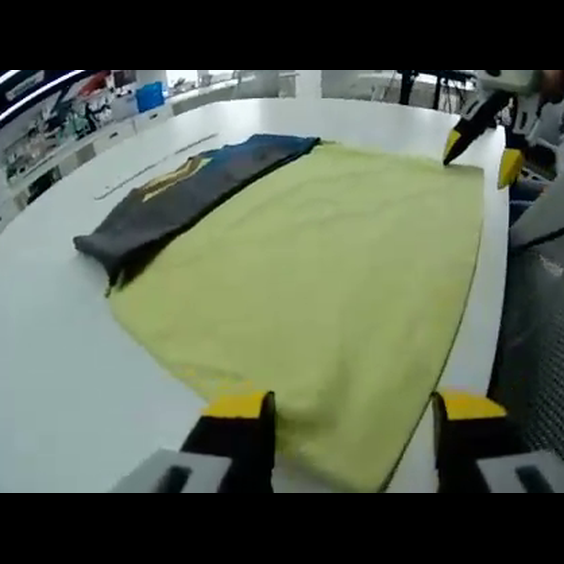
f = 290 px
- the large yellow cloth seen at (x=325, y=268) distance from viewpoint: 20.0 cm.
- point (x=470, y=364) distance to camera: 12.8 cm.
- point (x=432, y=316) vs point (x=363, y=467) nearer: Point (x=363, y=467).
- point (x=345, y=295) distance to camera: 18.0 cm.
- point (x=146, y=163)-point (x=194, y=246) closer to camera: Point (x=194, y=246).
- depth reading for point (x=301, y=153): 37.0 cm.
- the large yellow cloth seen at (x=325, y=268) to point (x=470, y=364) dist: 11.6 cm.
